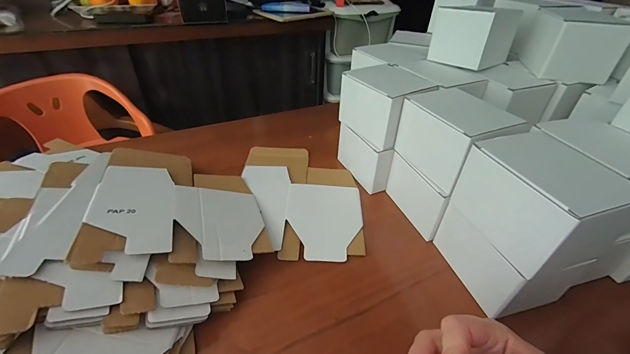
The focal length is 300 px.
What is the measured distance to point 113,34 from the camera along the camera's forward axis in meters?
0.93

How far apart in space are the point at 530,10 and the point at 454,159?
0.39 m

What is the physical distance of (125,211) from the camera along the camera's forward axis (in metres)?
0.34

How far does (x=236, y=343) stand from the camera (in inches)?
11.97

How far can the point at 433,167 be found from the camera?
0.38 meters

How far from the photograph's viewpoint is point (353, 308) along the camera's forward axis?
13.27 inches

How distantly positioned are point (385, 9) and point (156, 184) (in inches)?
48.22

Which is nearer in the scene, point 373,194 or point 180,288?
point 180,288

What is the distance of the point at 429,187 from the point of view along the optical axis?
0.39 m

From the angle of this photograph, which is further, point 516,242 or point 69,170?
point 69,170

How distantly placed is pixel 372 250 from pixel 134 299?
271 mm

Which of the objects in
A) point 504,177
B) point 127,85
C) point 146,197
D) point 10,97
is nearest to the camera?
point 504,177

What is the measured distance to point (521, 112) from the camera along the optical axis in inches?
19.74

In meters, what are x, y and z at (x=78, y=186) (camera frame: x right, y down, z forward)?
(-0.285, 0.011, 0.363)

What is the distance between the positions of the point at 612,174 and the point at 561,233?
97mm

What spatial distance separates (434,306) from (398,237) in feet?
0.34

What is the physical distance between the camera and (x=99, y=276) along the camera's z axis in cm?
27.8

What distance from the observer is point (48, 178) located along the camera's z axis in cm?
37.4

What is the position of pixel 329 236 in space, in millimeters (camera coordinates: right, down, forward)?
(20, 81, 408)

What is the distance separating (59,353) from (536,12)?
2.491 ft

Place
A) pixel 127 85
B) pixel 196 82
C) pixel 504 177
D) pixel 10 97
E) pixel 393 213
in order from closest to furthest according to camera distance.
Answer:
pixel 504 177
pixel 393 213
pixel 10 97
pixel 127 85
pixel 196 82

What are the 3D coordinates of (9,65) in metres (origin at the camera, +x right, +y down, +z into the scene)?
(-0.855, -0.311, 0.843)

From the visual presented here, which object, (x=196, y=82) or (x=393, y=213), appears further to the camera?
(x=196, y=82)
